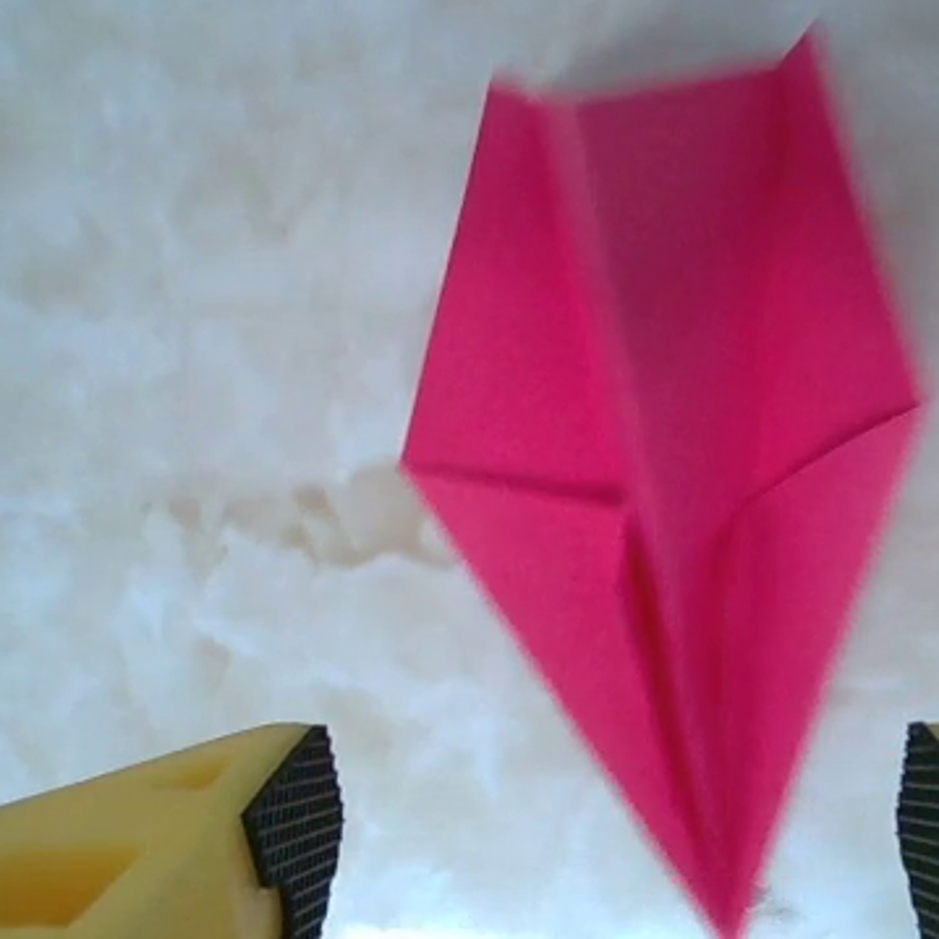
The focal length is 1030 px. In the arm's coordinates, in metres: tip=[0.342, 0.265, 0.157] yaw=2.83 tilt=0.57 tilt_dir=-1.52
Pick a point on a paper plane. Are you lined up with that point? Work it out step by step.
Paper plane: at (668, 506)
Where the gripper would land: (755, 596)
Gap right in the image ≈ -0.018 m
Gap up in the image ≈ 0.020 m
Image right, in the arm's axes = (cos(yaw), sin(yaw)) = (cos(2.83), sin(2.83)) = (-0.952, 0.307)
Image up, in the arm's axes = (-sin(yaw), cos(yaw)) = (-0.307, -0.952)
Move = gap right × image right + gap up × image up = -0.018 × (-0.952, 0.307) + 0.020 × (-0.307, -0.952) = (0.011, -0.025) m
New position = tip + move = (0.342, 0.265) + (0.011, -0.025) = (0.353, 0.240) m
Length of the move = √(0.011² + (-0.025)²) = 0.027 m
Lined up (within 0.02 m)? 0.027 ≥ 0.02, so no
